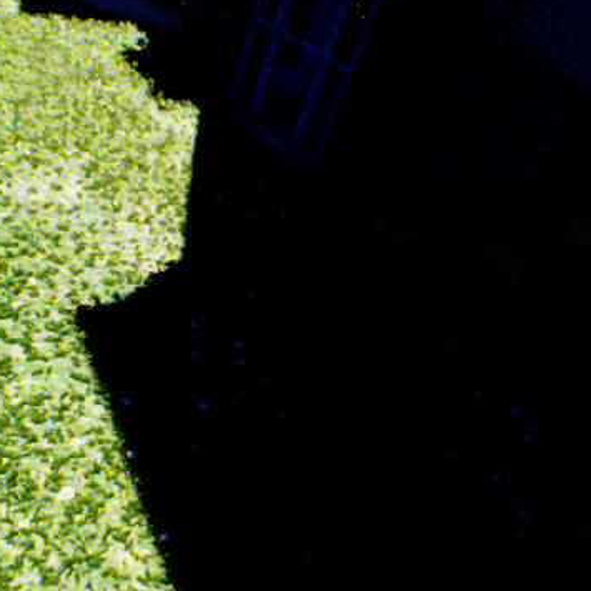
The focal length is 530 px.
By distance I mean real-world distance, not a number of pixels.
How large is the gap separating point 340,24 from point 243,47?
2.28 metres

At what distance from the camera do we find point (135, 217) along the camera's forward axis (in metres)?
7.24

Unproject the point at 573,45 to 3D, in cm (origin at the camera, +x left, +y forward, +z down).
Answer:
(-648, 1219, -572)

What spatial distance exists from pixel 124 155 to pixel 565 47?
987cm

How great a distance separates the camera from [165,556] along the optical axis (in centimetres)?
376

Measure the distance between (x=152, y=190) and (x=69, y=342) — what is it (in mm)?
3372

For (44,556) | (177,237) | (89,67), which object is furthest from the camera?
(89,67)

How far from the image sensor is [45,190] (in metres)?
7.36

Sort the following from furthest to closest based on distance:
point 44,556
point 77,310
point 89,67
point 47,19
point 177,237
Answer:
point 47,19 > point 89,67 > point 177,237 > point 77,310 > point 44,556

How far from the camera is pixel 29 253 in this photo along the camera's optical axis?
6202mm

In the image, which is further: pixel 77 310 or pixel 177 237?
pixel 177 237

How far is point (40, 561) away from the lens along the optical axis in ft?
11.4

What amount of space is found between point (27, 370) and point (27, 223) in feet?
7.87

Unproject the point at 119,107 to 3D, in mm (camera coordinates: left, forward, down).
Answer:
(3079, 10274, -3303)

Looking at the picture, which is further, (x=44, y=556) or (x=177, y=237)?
(x=177, y=237)

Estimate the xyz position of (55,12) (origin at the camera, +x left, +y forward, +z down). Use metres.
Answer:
(5.40, 13.56, -6.42)

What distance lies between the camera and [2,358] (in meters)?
4.85

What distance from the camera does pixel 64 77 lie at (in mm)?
10683

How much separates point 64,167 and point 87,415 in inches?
178

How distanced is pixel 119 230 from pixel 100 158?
1.78 m

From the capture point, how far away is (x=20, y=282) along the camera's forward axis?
229 inches

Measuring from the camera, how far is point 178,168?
9.02 meters

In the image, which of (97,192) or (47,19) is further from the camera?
(47,19)
